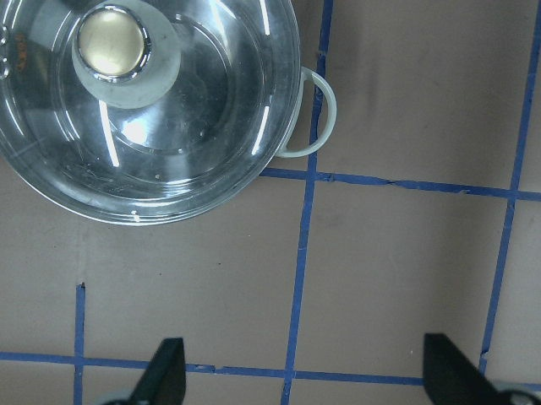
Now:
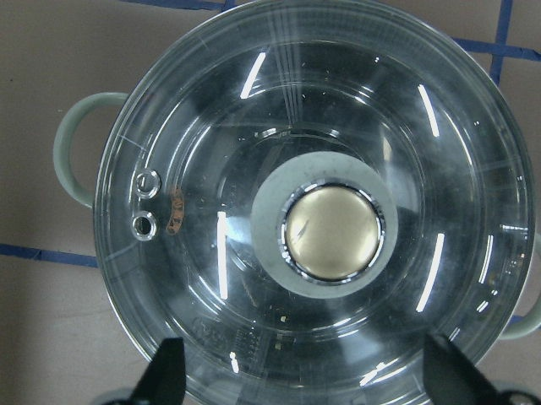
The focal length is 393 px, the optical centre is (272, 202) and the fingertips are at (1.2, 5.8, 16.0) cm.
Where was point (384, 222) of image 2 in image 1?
[151, 45]
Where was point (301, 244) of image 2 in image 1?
[87, 46]
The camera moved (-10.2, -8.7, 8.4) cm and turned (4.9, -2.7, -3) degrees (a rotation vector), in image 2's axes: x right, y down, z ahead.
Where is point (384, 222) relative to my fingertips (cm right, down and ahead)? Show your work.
Same point in image 1: (151, 45)
Lens distortion: small
Without the rotation = (151, 45) rotated by (-4.9, 2.7, 3) degrees = (181, 79)
Parallax in x = 181 - 384 = -203 px
Pixels from centre = 181 - 272 = -91 px
Depth = (focal length * move right - pixels from centre * move ahead) / parallax = (393 * (-10.2) - (-91) * 8.4) / (-203) = (-4008.6 - (-764.4)) / (-203) = -3244.2 / (-203) = 16.0 cm
Right of the camera = (x - centre x) * depth / focal length = (384 - 272) * 16.0 / 393 = 4.6 cm
Down from the camera = (y - centre y) * depth / focal length = (222 - 202) * 16.0 / 393 = 0.8 cm
From the fingertips = (right, down, depth) - fingertips = (4.6, 0.8, 16.0) - (1.2, 5.8, 16.0) = (3.4, -5.0, 0.0) cm
Would closing now pinch that exact spot? no
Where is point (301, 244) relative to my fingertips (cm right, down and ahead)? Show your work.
Same point in image 1: (87, 46)
Lens distortion: small
Without the rotation = (87, 46) rotated by (-4.9, 2.7, 3) degrees = (121, 78)
Parallax in x = 121 - 301 = -180 px
Pixels from centre = 121 - 272 = -151 px
Depth = (focal length * move right - pixels from centre * move ahead) / parallax = (393 * (-10.2) - (-151) * 8.4) / (-180) = (-4008.6 - (-1268.4)) / (-180) = -2740.2 / (-180) = 15.2 cm
Right of the camera = (x - centre x) * depth / focal length = (301 - 272) * 15.2 / 393 = 1.1 cm
Down from the camera = (y - centre y) * depth / focal length = (244 - 202) * 15.2 / 393 = 1.6 cm
From the fingertips = (right, down, depth) - fingertips = (1.1, 1.6, 15.2) - (1.2, 5.8, 16.0) = (-0.1, -4.2, -0.8) cm
Would closing now pinch that exact spot? no
